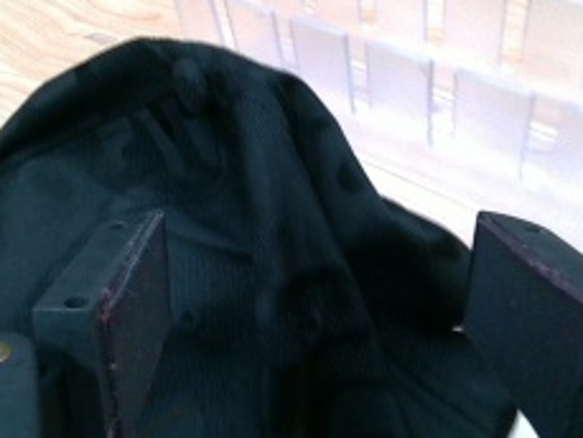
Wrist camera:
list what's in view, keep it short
dark fabric, gripper fingers, pale slotted plastic container, wood-look surface
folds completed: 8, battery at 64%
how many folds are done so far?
8 folds
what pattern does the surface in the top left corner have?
light wood grain
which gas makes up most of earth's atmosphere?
nitrogen
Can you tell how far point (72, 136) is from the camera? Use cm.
Estimated at 19.8 cm.
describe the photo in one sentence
A bunched-up dark cloth lies between two black gripper fingers, with a pale slotted plastic container behind it on a light wood-look surface.
